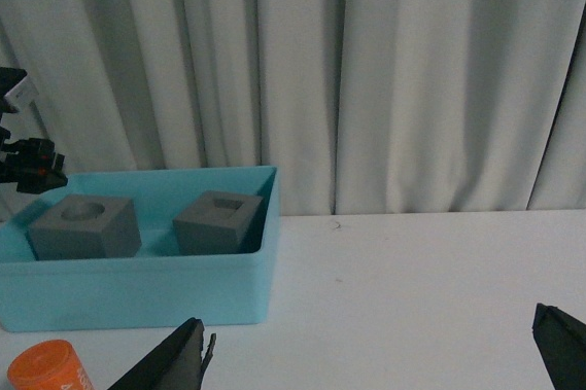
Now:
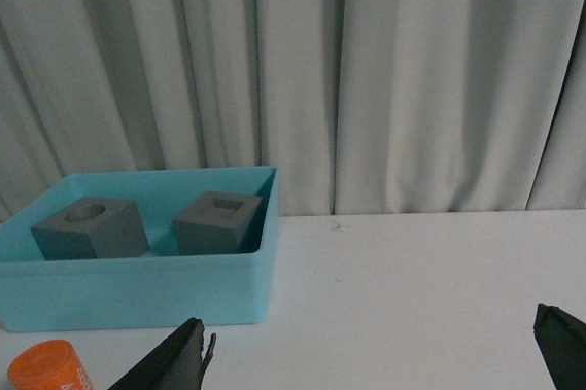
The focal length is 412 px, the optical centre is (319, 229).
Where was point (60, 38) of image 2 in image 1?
[60, 37]
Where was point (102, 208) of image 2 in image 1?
[101, 207]
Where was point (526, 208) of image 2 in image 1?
[528, 208]
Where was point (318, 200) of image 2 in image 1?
[319, 199]
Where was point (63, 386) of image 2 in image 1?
[63, 386]
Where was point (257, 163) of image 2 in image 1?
[258, 162]
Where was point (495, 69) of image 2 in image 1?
[497, 69]
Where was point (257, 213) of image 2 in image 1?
[258, 213]
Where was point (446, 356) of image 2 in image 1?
[447, 357]
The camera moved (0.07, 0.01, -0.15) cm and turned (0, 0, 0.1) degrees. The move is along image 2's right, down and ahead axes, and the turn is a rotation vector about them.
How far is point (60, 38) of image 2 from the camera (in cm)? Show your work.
In image 1: (60, 37)
Lens distortion: small
Corrected for the turn = (60, 37) rotated by (0, 0, -0.1) degrees = (60, 37)
Shift in y = 37 - 38 = -1 px, too small to triangulate
Depth: about 52.8 cm
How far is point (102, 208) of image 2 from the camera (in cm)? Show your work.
In image 1: (101, 207)
Lens distortion: small
Corrected for the turn = (101, 207) rotated by (0, 0, -0.1) degrees = (101, 207)
Shift in x = 101 - 102 = -1 px, too small to triangulate
Depth: about 56.0 cm
